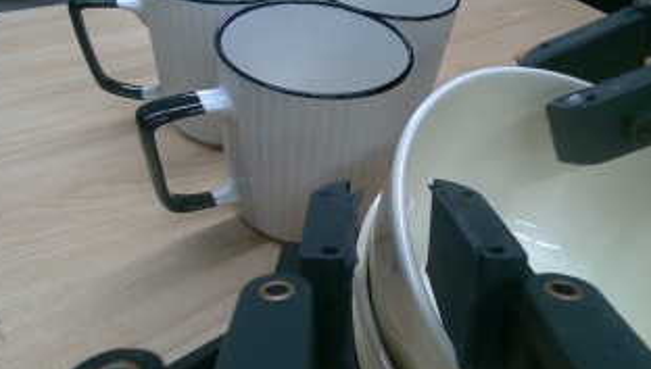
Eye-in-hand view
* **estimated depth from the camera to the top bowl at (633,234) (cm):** 15
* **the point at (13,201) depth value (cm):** 24
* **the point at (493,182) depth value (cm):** 16
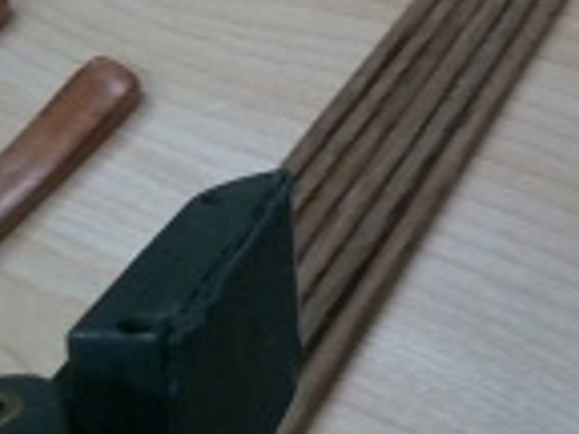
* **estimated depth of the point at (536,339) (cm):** 16
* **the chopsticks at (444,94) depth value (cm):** 19
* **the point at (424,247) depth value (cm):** 18
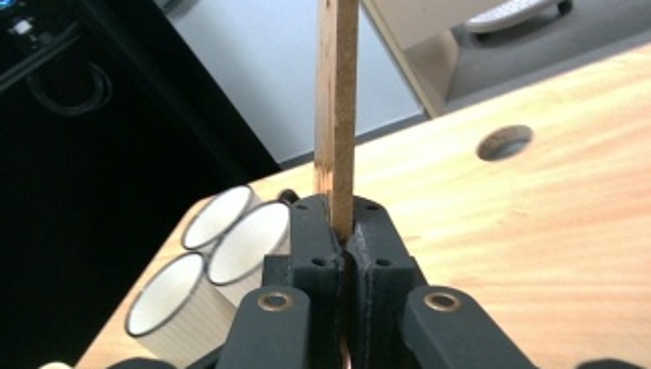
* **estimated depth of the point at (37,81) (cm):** 140
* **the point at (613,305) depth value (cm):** 25
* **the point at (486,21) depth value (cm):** 189
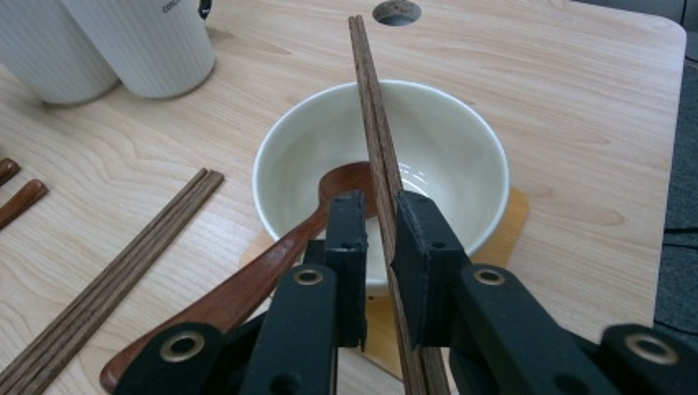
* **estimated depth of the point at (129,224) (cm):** 25
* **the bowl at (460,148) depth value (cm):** 20
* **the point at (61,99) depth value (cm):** 31
